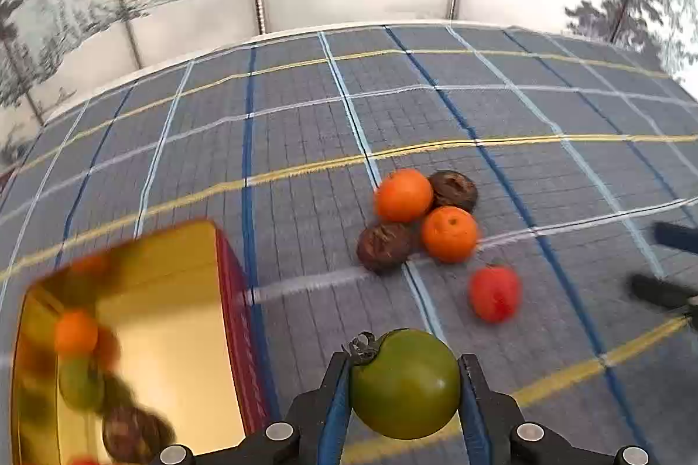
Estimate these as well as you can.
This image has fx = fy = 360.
Moving the dark wrinkled brown fruit near (386, 246) over to the small glossy red tomato near (493, 286) requires a horizontal shift in the frame to the right.
Distance to the camera of the dark wrinkled brown fruit near (386, 246), compared with the large round green tomato near (406, 395): farther.
the depth move for the small glossy red tomato near (493, 286) to reach the large round green tomato near (406, 395), relative to the camera, is closer
The answer for where the small glossy red tomato near (493, 286) is vertically in the image relative to the large round green tomato near (406, 395) is up.
